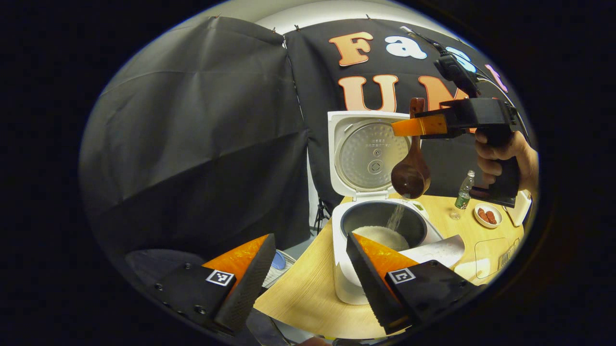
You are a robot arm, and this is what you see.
What's the depth of the open rice cooker at [380, 222] in this frame?

About 42.6 centimetres.

What's the depth of the spot at pixel [397, 79] in this frame?

About 55.2 centimetres.

What's the depth of the spot at pixel [360, 116] in this frame?

About 30.0 centimetres.

What's the depth of the spot at pixel [206, 209] in this frame?

About 47.3 centimetres.

What's the depth of the spot at pixel [390, 138] in this frame?

About 32.6 centimetres.

What's the depth of the spot at pixel [399, 227] in this frame?

About 37.3 centimetres.

what is distance of the spot at pixel [197, 153] to the camera

About 41.2 centimetres.

